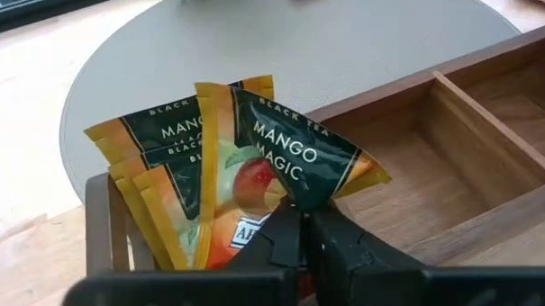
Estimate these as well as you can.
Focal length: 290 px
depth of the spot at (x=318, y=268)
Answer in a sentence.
I'd say 84 mm.
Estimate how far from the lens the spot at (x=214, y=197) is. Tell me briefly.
Roughly 99 mm.
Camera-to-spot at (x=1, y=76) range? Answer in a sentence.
The depth is 267 mm.
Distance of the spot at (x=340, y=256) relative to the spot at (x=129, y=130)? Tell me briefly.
Approximately 88 mm.
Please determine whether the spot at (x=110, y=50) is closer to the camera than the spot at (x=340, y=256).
No.
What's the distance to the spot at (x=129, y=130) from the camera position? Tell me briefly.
Looks like 109 mm.
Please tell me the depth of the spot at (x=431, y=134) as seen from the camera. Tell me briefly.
168 mm from the camera.
